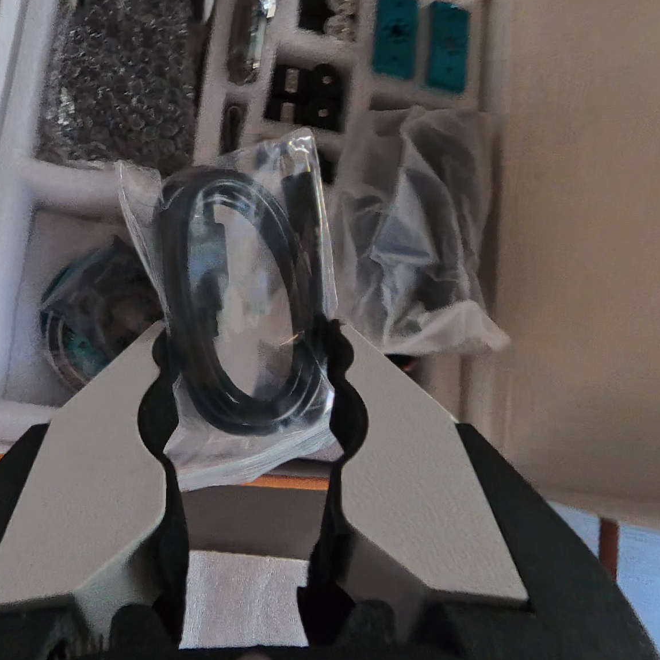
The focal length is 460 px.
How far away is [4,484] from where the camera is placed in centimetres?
7.0

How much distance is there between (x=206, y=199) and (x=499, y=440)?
224 millimetres

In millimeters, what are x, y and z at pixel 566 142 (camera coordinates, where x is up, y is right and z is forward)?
(110, 137, 313)

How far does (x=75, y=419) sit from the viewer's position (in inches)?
3.36

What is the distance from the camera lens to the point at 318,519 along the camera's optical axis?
31.9 cm

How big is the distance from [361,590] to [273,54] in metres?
0.299

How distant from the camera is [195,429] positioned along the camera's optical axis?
0.441ft

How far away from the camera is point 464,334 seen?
0.237m

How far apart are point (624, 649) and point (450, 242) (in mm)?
212

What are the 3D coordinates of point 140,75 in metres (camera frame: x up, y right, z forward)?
(0.140, -0.108, 0.256)

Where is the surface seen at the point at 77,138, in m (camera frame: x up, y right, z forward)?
(0.102, -0.137, 0.239)

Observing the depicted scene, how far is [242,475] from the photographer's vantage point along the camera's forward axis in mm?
157

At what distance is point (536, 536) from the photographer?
0.243 feet

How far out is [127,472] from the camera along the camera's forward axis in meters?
0.075

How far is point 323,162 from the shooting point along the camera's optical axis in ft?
0.954

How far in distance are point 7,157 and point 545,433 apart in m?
0.325
